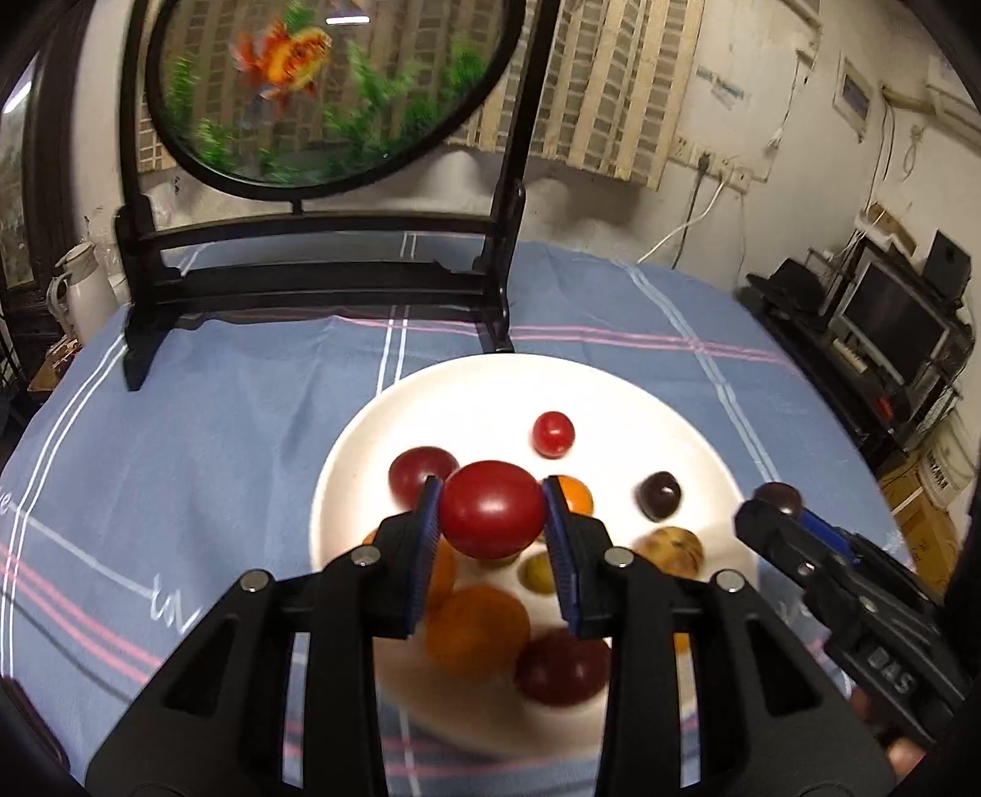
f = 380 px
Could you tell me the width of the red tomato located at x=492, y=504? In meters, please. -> Roughly 0.031 meters.
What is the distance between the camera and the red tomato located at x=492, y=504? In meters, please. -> 0.101 meters, roughly.
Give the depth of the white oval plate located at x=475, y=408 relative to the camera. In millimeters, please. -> Maybe 253 millimeters.
